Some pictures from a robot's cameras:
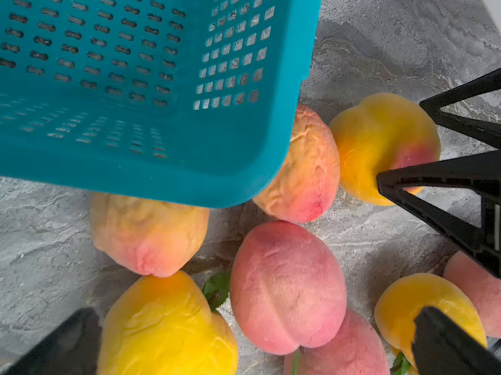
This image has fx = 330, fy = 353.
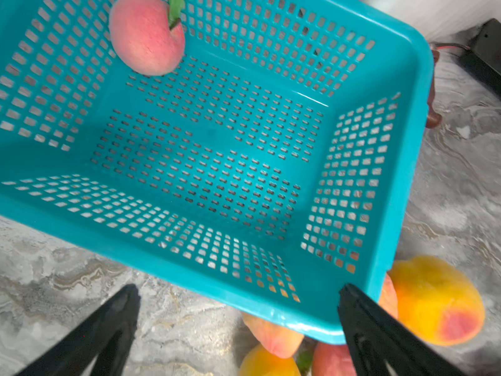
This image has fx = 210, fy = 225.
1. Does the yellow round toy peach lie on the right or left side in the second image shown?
Right.
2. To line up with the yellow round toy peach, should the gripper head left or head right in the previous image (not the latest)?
Left.
